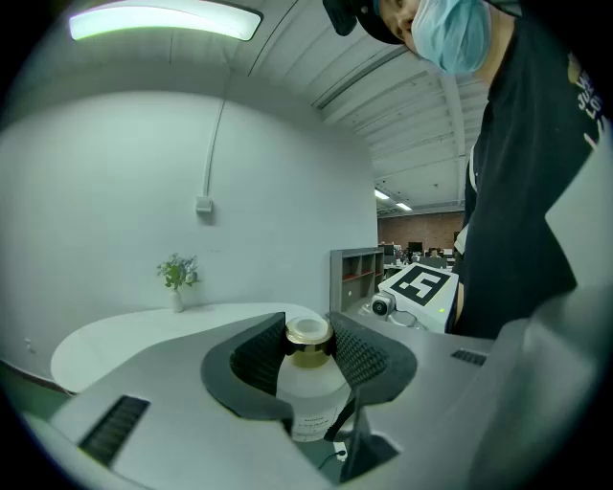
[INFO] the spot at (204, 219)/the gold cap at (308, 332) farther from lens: the spot at (204, 219)
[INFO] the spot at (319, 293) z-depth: 1.32 m
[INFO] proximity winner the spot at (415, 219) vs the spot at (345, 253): the spot at (345, 253)
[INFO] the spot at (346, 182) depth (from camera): 1.61 m
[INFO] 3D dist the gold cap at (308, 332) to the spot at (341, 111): 1.89 m
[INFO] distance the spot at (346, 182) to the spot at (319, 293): 1.28 m
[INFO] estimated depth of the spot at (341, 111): 1.21 m
